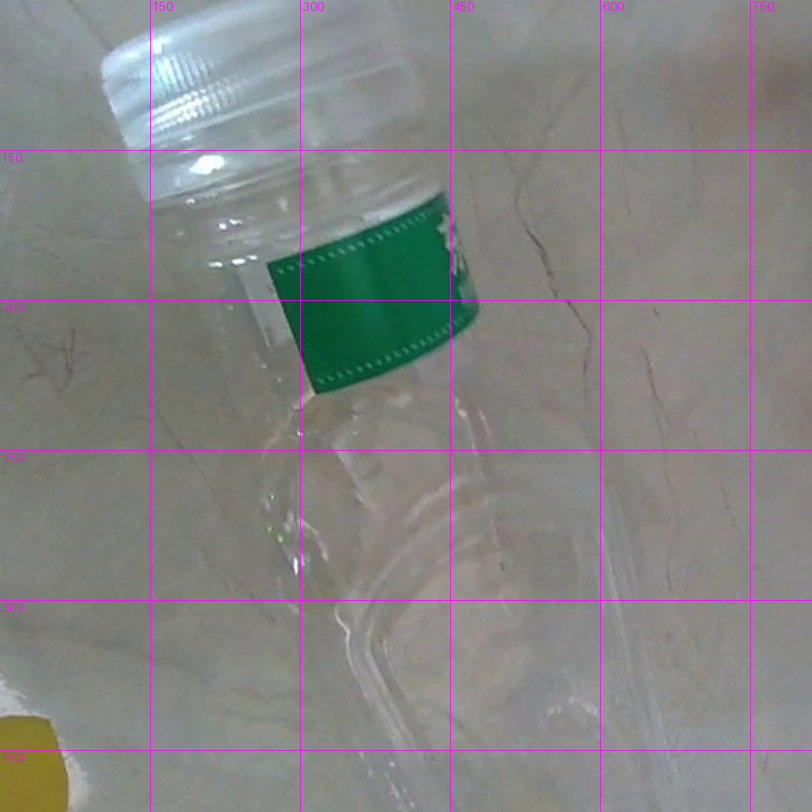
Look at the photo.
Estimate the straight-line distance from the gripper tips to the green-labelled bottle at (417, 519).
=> 8.1 centimeters.
